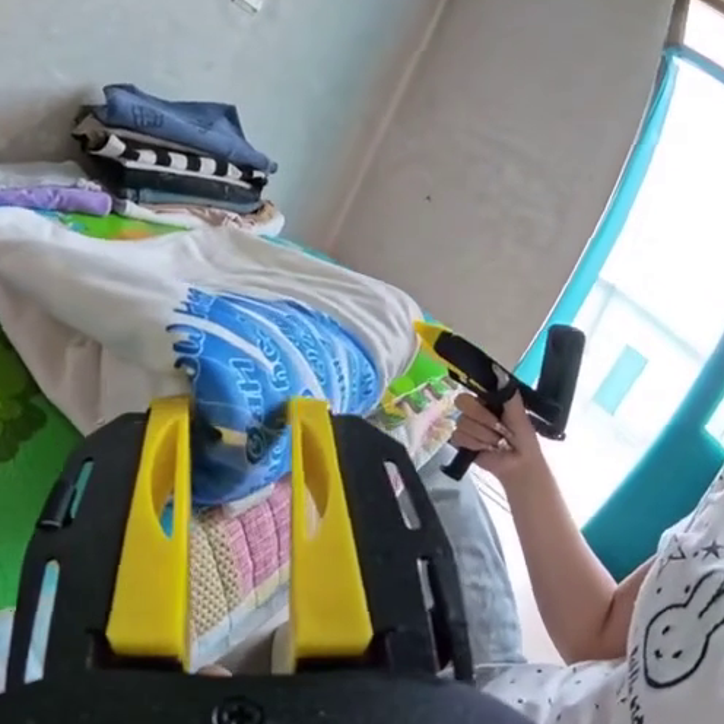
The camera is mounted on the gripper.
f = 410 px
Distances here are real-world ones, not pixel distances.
distance between point (59, 146) and point (171, 41)	0.497 m
how much farther point (332, 213) is than point (59, 146)	1.413 m
foreground pick, point (171, 41) vs point (62, 437)	point (62, 437)
measured distance point (10, 464) to point (62, 437)	0.045 m
point (10, 464) distance from viewpoint	0.175 m
